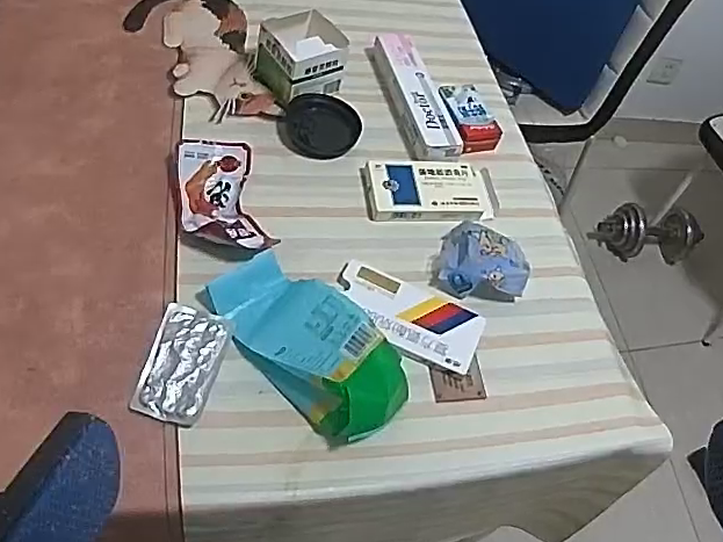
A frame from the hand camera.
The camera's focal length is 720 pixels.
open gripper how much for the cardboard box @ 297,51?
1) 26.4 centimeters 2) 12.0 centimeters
2
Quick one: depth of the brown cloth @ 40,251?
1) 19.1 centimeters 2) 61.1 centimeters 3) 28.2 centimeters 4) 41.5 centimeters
2
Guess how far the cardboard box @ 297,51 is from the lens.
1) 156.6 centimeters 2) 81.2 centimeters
2
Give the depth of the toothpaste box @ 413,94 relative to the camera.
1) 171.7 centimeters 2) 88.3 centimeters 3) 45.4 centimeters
2
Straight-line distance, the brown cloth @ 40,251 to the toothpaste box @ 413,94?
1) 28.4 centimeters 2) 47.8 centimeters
2
